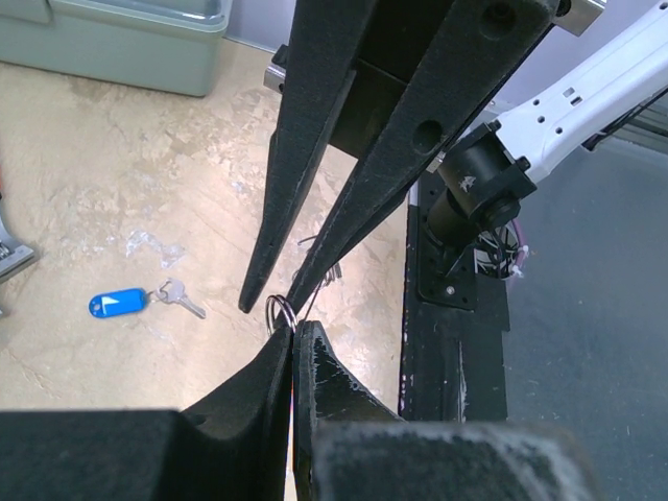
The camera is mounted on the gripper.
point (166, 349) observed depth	39.5 centimetres
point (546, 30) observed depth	11.3 centimetres
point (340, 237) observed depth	13.8 centimetres
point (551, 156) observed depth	40.3 centimetres
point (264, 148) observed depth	54.5 centimetres
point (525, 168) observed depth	41.0 centimetres
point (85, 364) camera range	37.0 centimetres
